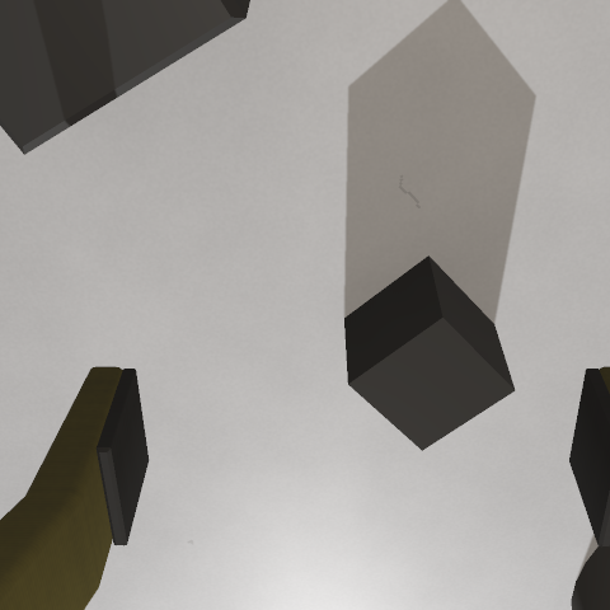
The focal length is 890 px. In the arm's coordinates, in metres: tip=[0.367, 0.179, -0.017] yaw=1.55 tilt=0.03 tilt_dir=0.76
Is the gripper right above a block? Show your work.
Block: at (425, 355)
Where the gripper would land: (347, 249)
Gap right in the picture ≈ 0.013 m
Gap up in the picture ≈ -0.010 m
Picture right, in the arm's axes = (cos(yaw), sin(yaw)) = (cos(1.55), sin(1.55)) = (0.021, 1.000)
Picture up, in the arm's axes = (-sin(yaw), cos(yaw)) = (-1.000, 0.021)
Move = gap right * picture right + gap up * picture up = 0.013 * (0.021, 1.000) + (-0.010) * (-1.000, 0.021) = (0.010, 0.013) m
Target = tip + move = (0.367, 0.179) + (0.010, 0.013) = (0.377, 0.192) m
Length of the move = sqrt(0.010^2 + 0.013^2) = 0.016 m
Lined up (within 0.02 m)? 0.016 < 0.02, so yes
